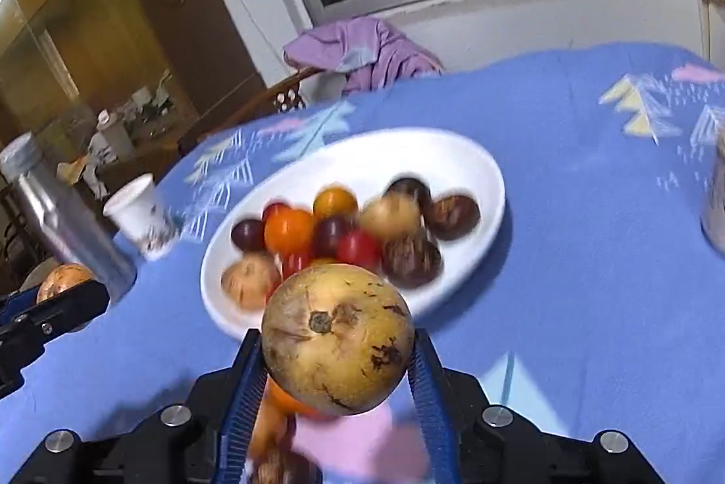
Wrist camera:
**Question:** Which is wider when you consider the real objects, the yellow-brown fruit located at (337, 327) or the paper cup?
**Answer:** The paper cup.

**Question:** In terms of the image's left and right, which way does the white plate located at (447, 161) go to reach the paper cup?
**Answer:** Left.

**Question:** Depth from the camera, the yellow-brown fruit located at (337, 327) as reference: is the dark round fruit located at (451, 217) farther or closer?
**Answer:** Farther.

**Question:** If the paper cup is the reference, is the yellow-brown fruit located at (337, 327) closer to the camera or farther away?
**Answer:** Closer.

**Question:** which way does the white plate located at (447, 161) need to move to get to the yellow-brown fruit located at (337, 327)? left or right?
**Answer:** Left.

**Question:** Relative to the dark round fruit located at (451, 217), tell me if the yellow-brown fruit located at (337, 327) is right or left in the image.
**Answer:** Left.

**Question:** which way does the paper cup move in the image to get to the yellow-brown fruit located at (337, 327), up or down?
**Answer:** Down.

